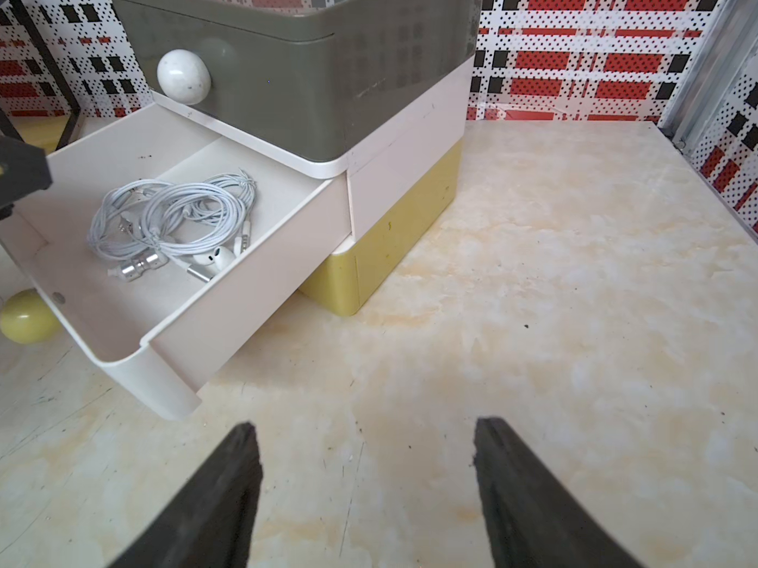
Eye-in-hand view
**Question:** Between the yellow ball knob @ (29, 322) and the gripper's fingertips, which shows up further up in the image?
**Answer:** In the image, the yellow ball knob @ (29, 322) appears further up.

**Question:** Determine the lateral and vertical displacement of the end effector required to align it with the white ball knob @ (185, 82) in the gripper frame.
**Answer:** In the gripper's frame, pointing the fingers straight at the white ball knob @ (185, 82) calls for a shift of 11 cm left and 7 cm up.

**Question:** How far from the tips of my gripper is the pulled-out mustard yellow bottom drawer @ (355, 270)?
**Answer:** About 19 cm straight-line.

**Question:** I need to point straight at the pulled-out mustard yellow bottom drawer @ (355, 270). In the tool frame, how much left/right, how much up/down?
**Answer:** It's 1 cm left and 6 cm down in the gripper's frame.

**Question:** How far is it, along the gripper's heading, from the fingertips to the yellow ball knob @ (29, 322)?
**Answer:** The yellow ball knob @ (29, 322): 10 cm.

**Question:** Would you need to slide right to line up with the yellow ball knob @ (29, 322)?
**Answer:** nope

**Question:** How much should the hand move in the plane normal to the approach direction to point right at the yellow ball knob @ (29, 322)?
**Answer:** The sideways and vertical offset from the gripper's axis to the yellow ball knob @ (29, 322) is 18 cm left and 4 cm down.

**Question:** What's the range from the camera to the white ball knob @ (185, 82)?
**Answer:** 21 cm, roughly.

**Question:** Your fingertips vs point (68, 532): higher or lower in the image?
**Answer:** The fingertips are higher in the image.

